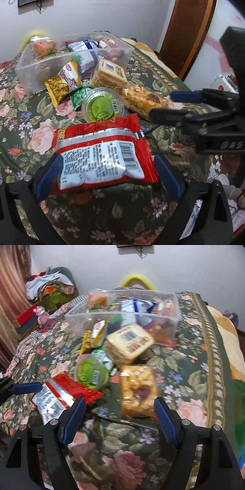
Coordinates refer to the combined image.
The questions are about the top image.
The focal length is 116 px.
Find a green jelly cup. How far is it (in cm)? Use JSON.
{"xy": [103, 106], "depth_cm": 15.4}
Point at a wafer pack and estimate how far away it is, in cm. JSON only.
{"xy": [109, 73], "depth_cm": 17.0}
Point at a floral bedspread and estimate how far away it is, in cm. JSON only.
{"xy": [14, 121], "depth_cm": 16.6}
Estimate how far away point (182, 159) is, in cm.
12.8
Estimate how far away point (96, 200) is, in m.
0.108
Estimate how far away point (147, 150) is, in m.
0.110
